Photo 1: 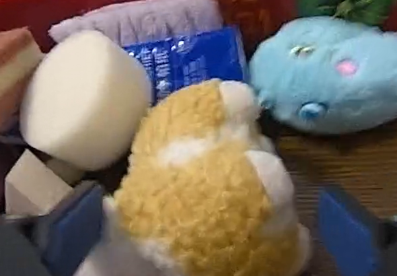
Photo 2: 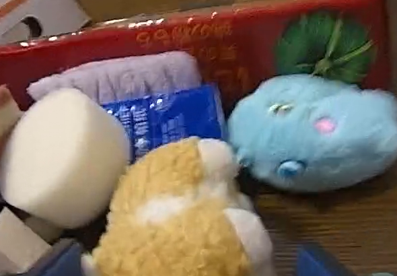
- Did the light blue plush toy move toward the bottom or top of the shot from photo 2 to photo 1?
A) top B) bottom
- A) top
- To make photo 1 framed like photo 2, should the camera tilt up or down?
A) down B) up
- B) up
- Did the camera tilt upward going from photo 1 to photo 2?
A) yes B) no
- A) yes
